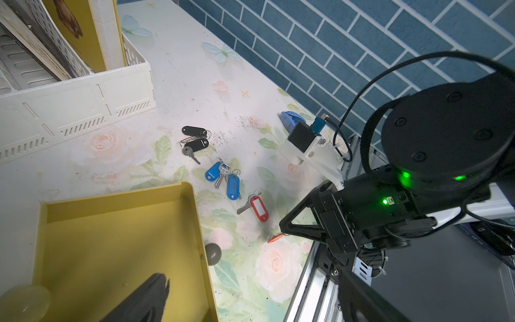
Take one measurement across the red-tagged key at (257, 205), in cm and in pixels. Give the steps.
Physical size ~ 4.8 cm
Opposite edges: (253, 197), (266, 220)
Size in pixels = sqrt((266 - 253)**2 + (220 - 197)**2) = 26 px
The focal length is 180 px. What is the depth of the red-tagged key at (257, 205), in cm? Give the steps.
Distance from the camera = focal length * physical size / size in pixels = 180 * 4.8 / 26 = 33.2 cm
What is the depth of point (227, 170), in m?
0.353
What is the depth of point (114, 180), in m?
0.281
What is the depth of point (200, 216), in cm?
30.1
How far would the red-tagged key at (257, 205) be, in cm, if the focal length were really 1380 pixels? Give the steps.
Distance from the camera = focal length * physical size / size in pixels = 1380 * 4.8 / 26 = 254.8 cm
